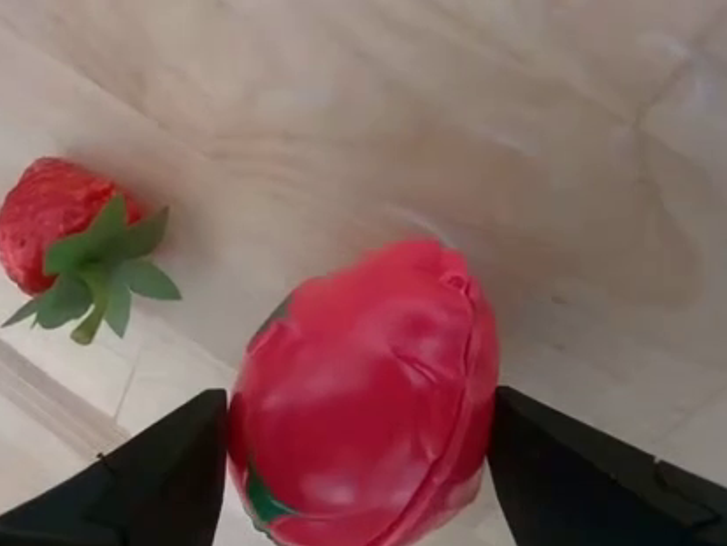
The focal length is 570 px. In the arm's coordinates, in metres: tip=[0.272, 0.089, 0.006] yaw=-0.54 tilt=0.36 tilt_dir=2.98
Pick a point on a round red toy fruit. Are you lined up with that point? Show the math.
Round red toy fruit: pixel (371, 425)
Spot straight below the gripper: (355, 409)
Error right in the picture ≈ 0.006 m
Error up in the picture ≈ 0.011 m (as if seen from straight overhead; perspective puts the point's pixel below the landing spot)
Picture right, in the arm's axes = (cos(yaw), sin(yaw)) = (cos(-0.54), sin(-0.54)) = (0.858, -0.514)
Picture up, in the arm's axes = (-sin(yaw), cos(yaw)) = (0.514, 0.858)
Move = error right × picture right + error up × picture up = 0.006 × (0.858, -0.514) + 0.011 × (0.514, 0.858) = (0.011, 0.006) m
Goal = tip + move = (0.272, 0.089) + (0.011, 0.006) = (0.283, 0.095) m
Distance to move = √(0.011² + 0.006²) = 0.013 m
Lined up (within 0.02 m)? 0.013 < 0.02, so yes
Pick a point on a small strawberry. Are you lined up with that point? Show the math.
Small strawberry: pixel (62, 232)
Spot straight below the gripper: (355, 409)
Error right in the picture ≈ -0.064 m
Error up in the picture ≈ 0.027 m
Picture right, in the arm's axes = (cos(yaw), sin(yaw)) = (cos(-0.54), sin(-0.54)) = (0.858, -0.514)
Picture up, in the arm's axes = (-sin(yaw), cos(yaw)) = (0.514, 0.858)
Move = error right × picture right + error up × picture up = -0.064 × (0.858, -0.514) + 0.027 × (0.514, 0.858) = (-0.041, 0.056) m
Goal = tip + move = (0.272, 0.089) + (-0.041, 0.056) = (0.231, 0.145) m
Distance to move = √((-0.041)² + 0.056²) = 0.069 m
Lined up (within 0.02 m)? 0.069 ≥ 0.02, so no
